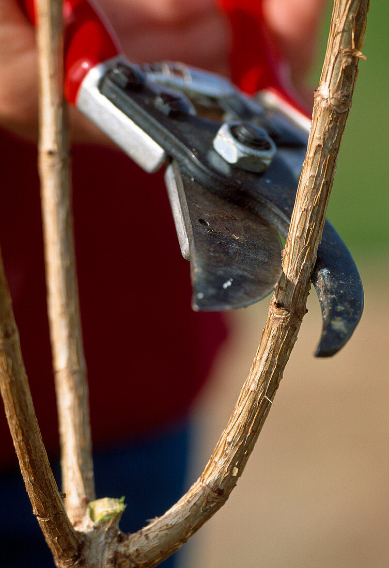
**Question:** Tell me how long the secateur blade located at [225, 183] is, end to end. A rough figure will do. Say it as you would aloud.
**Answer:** eighty-eight millimetres

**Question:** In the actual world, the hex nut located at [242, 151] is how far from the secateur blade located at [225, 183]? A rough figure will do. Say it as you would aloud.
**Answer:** eleven millimetres

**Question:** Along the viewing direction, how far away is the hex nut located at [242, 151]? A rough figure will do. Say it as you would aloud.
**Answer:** two hundred six millimetres

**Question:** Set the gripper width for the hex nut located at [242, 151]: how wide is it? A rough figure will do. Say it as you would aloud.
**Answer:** fifteen millimetres

